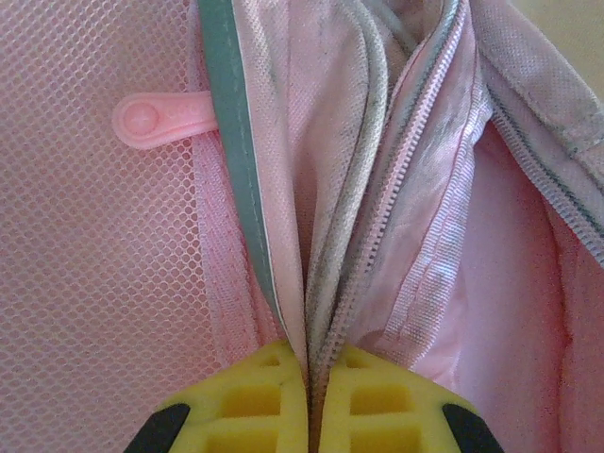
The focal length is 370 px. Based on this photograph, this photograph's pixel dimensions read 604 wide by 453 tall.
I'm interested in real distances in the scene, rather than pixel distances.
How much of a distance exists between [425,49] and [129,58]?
0.248 ft

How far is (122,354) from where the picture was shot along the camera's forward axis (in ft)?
0.309

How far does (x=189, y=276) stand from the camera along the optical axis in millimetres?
96

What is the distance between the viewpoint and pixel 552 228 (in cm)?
12.6

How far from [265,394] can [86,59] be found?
0.093m

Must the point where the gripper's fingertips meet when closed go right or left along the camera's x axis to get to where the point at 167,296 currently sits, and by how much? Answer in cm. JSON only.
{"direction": "left", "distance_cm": 3.6}

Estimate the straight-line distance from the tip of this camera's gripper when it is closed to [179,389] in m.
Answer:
0.033

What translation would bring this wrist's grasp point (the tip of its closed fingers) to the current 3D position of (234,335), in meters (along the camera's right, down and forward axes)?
(-0.018, -0.007, 0.002)

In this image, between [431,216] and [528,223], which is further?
[528,223]

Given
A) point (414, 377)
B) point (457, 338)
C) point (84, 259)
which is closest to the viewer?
point (414, 377)

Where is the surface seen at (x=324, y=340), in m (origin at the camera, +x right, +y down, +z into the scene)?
(0.005, 0.024, 0.082)

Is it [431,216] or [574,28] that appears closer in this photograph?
[431,216]

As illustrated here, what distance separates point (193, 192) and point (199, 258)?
0.017 metres

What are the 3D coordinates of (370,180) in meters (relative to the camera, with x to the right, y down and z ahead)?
(0.016, -0.011, 0.085)

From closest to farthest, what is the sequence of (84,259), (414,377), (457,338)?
(414,377) < (84,259) < (457,338)

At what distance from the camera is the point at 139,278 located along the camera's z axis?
0.095 metres

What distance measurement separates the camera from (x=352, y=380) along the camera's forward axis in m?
0.072

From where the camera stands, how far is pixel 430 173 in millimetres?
90

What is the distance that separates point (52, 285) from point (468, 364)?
0.122 meters

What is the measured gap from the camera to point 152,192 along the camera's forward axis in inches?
3.82

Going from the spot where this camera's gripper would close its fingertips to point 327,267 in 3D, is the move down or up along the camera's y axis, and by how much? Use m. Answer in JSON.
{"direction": "up", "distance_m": 0.026}

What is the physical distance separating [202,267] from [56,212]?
0.039 meters

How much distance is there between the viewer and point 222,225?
3.79 inches

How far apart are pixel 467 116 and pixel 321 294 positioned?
0.058 m

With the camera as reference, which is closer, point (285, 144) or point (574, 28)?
point (285, 144)

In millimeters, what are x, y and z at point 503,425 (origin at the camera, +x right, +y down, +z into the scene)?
(66, 64, 120)

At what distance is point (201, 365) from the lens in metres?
0.096
